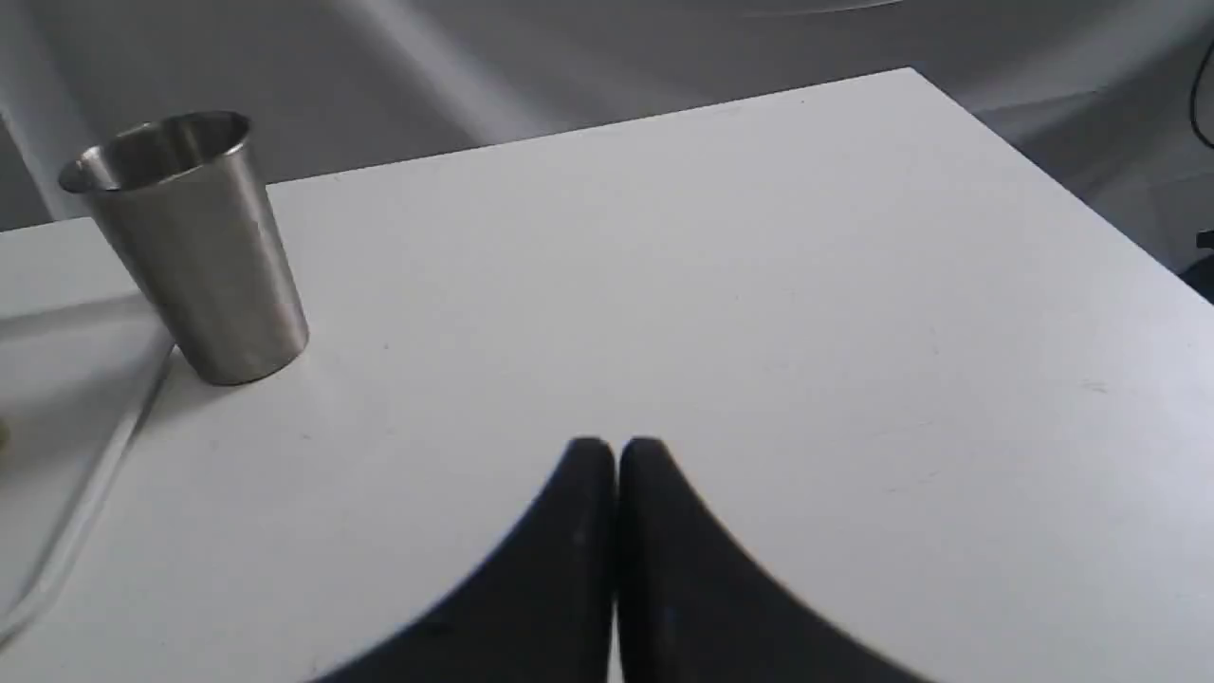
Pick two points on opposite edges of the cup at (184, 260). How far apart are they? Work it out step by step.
True size ≈ 14.6 cm
Edge pixels: (146, 123), (219, 385)
Size in the image = √((219 − 146)² + (385 − 123)²) = 272 px
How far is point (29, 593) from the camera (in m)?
0.348
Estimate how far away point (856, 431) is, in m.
0.371
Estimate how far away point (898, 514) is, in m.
0.330
